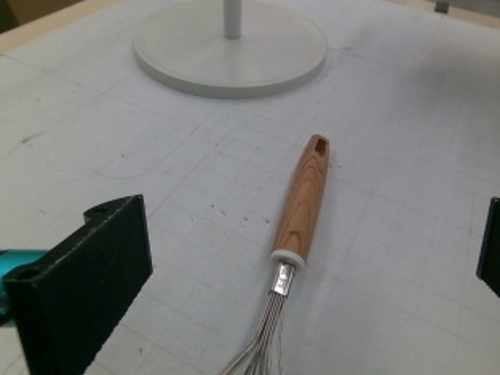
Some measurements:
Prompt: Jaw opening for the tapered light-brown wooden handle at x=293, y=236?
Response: 0.9 inches.

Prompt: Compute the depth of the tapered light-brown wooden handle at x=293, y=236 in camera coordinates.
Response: 7.9 inches.

